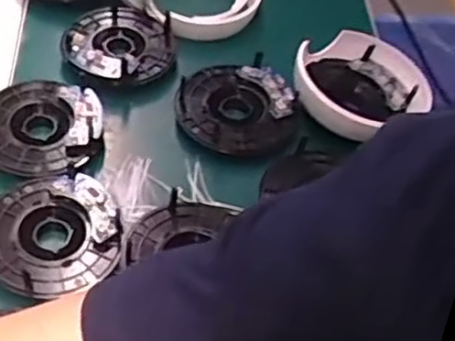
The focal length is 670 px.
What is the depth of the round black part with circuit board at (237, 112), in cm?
57.7
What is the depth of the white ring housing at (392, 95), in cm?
59.0
